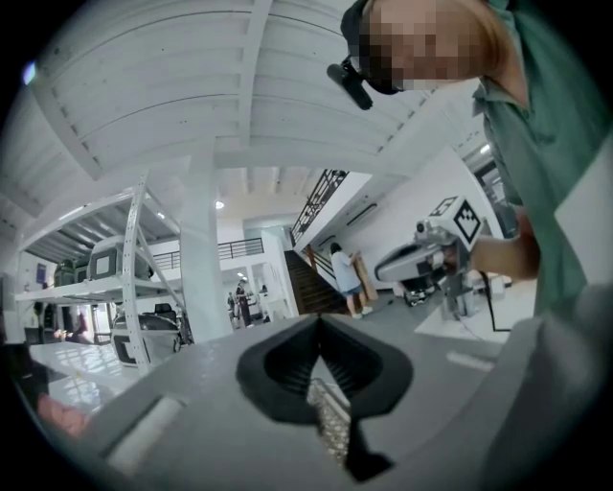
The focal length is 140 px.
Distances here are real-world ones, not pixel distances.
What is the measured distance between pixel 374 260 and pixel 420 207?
213.0 centimetres

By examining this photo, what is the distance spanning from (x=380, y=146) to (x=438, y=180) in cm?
154.5

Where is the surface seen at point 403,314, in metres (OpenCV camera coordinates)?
(1.715, 1.311, 2.317)

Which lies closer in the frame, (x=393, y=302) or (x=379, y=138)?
(x=379, y=138)

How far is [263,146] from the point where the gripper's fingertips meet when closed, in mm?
1796

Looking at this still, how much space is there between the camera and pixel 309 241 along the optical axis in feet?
18.319

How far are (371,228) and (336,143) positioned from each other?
10.007 ft

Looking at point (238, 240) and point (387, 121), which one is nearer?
point (387, 121)

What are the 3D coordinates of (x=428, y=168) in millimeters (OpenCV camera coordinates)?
(2453, -1628, 2363)

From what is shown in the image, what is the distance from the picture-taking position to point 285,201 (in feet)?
27.459

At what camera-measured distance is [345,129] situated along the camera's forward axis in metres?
1.560

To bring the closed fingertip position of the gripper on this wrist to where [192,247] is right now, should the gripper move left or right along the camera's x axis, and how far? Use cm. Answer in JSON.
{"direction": "left", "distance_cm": 87.3}

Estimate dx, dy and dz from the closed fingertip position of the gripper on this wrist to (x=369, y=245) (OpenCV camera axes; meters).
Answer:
(1.791, -0.049, 4.330)

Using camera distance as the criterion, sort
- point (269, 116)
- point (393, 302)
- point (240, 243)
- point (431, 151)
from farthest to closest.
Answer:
point (240, 243) > point (393, 302) > point (431, 151) > point (269, 116)

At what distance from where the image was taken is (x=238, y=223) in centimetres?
725.5

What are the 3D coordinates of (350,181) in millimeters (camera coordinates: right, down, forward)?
(808, -1378, 2948)

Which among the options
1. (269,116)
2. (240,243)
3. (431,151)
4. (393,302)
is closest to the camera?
(269,116)

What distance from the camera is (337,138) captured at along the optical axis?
1.662 m

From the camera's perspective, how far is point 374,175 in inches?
93.63

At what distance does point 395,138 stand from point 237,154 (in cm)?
226.1

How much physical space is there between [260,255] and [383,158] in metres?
6.594

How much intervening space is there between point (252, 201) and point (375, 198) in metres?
6.606

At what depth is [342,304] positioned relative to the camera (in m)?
3.704

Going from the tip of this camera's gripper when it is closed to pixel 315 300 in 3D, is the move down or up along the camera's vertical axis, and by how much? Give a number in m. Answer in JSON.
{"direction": "down", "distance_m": 1.502}

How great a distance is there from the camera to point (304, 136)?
5.026 feet

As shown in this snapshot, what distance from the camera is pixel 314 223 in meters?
4.876

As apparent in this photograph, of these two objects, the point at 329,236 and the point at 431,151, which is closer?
the point at 431,151
